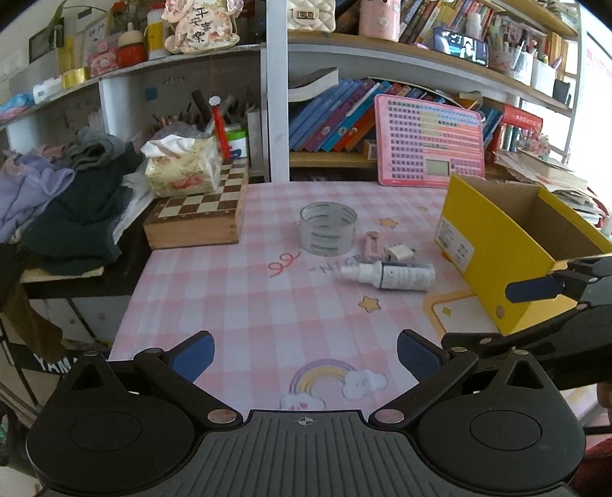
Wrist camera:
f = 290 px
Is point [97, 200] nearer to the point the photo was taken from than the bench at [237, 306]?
no
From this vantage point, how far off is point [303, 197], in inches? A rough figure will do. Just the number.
21
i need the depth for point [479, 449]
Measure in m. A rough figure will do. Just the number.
0.04
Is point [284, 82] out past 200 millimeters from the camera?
yes
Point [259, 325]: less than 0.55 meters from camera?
yes
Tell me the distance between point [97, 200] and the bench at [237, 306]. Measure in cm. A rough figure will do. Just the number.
31
